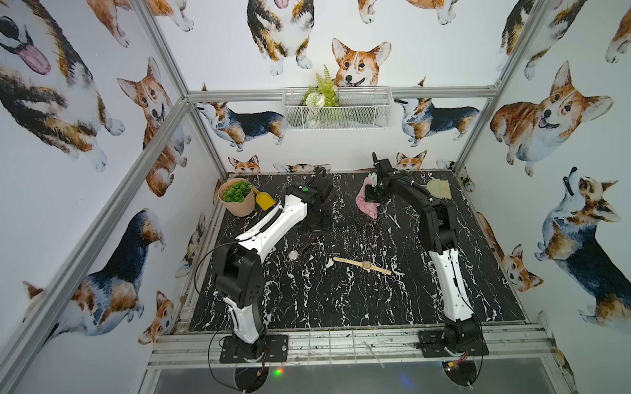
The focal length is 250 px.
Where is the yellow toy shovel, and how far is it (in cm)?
(265, 202), 111.8 cm
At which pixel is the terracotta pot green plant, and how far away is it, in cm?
(238, 195), 96.6 cm
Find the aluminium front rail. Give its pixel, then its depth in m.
(185, 348), 0.761 m
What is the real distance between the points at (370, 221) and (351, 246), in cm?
14.7
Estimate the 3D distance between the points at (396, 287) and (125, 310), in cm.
81.2
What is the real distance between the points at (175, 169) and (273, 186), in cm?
42.5
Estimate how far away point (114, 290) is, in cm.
61.8
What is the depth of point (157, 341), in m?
0.775
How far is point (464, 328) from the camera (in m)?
0.658
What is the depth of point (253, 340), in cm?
62.8
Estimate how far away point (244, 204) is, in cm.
99.2
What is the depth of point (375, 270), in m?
0.913
